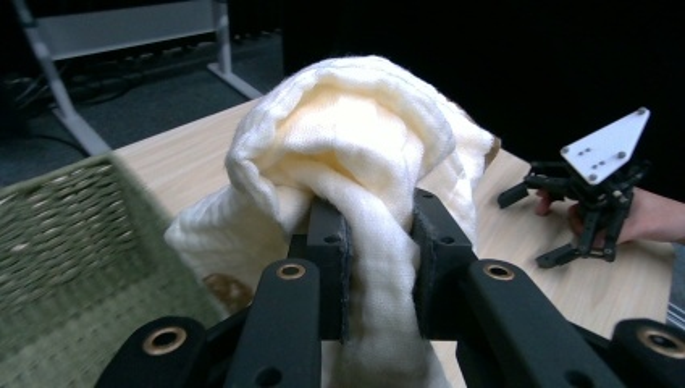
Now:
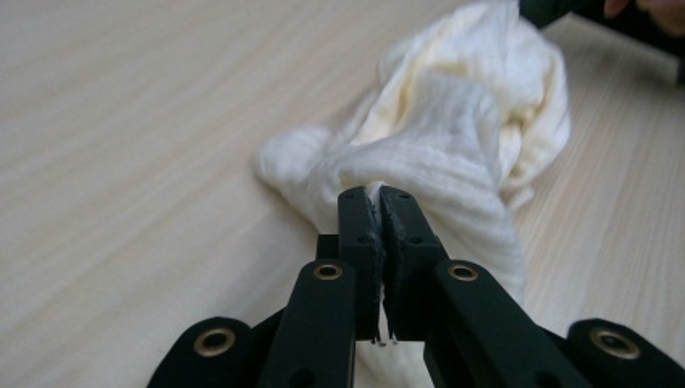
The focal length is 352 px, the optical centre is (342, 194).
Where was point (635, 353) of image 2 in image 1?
on the gripper
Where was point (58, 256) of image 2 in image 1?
hidden
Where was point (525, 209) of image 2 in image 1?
hidden
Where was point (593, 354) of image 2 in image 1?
on the gripper
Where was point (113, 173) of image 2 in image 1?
hidden
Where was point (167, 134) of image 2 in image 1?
hidden
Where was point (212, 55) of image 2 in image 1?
hidden
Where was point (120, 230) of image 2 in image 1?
hidden
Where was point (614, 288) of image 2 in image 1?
hidden
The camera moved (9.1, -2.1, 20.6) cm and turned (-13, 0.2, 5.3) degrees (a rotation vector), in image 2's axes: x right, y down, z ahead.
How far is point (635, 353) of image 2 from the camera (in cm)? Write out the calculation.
Match in image 1: it moves with the camera, so can't triangulate
Depth ≈ 5.4 cm
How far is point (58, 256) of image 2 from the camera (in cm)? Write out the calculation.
Match in image 1: hidden, so can't triangulate
Depth ≈ 15.4 cm
